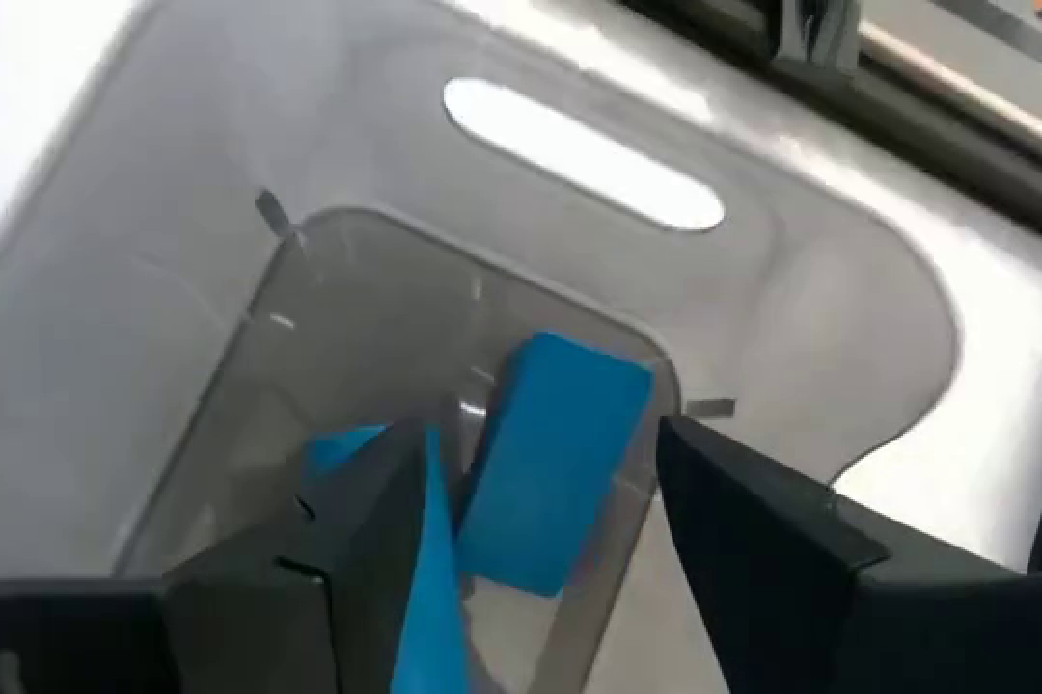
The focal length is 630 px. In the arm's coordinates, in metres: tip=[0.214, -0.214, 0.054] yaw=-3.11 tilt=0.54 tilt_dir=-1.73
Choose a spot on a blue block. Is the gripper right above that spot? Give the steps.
Blue block: pixel (556, 479)
Spot straight below the gripper: (521, 448)
Gap right in the picture ≈ 0.009 m
Gap up in the picture ≈ -0.007 m
Picture right, in the arm's axes = (cos(yaw), sin(yaw)) = (cos(-3.11), sin(-3.11)) = (-1.000, -0.032)
Picture up, in the arm's axes = (-sin(yaw), cos(yaw)) = (0.032, -1.000)
Move = gap right · picture right + gap up · picture up = 0.009 · (-1.000, -0.032) + (-0.007) · (0.032, -1.000) = (-0.009, 0.007) m
Target = tip + move = (0.214, -0.214) + (-0.009, 0.007) = (0.205, -0.207) m
Length of the move = √((-0.009)² + 0.007²) = 0.011 m
Lined up (within 0.02 m)? 0.011 < 0.02, so yes
